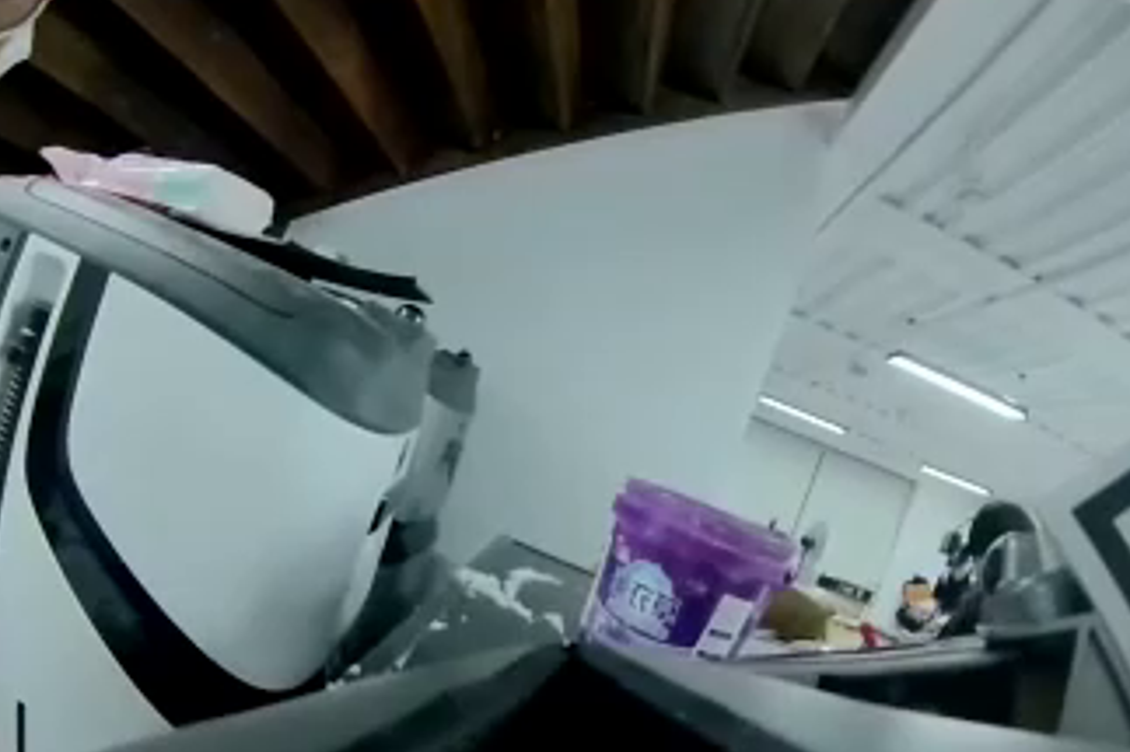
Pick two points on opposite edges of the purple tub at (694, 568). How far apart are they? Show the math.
True span ≈ 13.2 cm
Opposite edges: (607, 555), (766, 597)
Span in pixels = √((766 - 607)² + (597 - 555)²) = 164 px
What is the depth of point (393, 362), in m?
0.55
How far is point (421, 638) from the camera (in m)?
0.36
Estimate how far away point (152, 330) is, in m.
0.38
